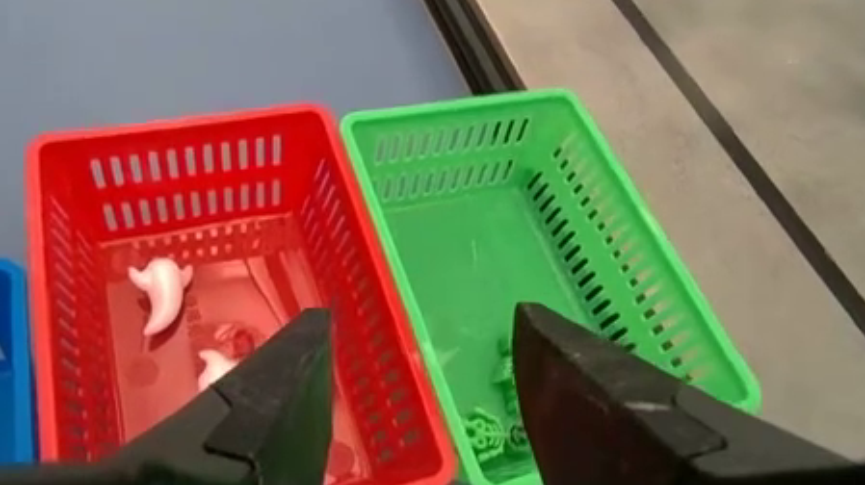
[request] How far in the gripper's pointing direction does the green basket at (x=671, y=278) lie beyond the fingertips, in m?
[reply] approx. 0.125 m
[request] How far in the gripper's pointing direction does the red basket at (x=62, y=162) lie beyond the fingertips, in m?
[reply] approx. 0.129 m
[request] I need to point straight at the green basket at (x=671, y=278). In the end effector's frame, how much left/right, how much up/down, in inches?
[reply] 4.3 in right / 1.7 in down
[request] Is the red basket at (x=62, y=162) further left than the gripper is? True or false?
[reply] true
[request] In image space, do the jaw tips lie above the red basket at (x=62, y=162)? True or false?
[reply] false
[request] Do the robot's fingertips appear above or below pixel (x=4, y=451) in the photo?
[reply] above
